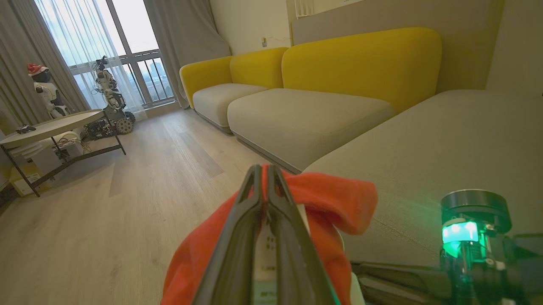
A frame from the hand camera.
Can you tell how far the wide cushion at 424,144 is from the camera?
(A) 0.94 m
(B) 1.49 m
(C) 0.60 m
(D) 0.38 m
C
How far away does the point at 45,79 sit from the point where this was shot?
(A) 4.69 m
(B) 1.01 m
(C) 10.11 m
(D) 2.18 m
D
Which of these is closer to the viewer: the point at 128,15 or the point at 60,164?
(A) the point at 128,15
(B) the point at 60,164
B
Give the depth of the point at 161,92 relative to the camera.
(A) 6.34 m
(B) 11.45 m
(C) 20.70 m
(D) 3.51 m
D
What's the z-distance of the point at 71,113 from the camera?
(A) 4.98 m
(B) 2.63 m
B
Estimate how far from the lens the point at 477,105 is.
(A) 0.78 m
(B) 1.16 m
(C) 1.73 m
A
